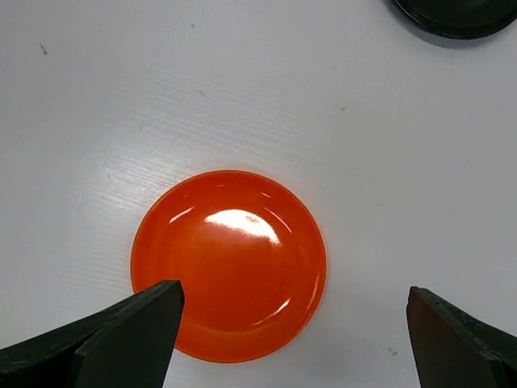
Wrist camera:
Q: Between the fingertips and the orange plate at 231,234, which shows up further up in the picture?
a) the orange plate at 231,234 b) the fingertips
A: a)
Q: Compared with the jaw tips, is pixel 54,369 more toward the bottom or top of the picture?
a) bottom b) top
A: a)
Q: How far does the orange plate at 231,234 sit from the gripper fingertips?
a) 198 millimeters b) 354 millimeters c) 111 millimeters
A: a)
